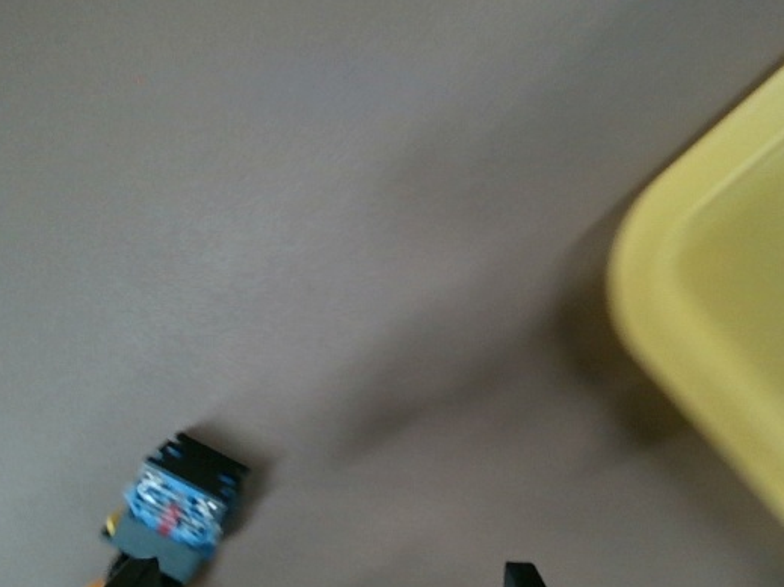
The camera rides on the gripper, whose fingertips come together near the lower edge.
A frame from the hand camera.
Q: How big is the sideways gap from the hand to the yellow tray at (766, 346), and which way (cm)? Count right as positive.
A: 14.1
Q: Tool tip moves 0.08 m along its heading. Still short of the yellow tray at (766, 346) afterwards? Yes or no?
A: No
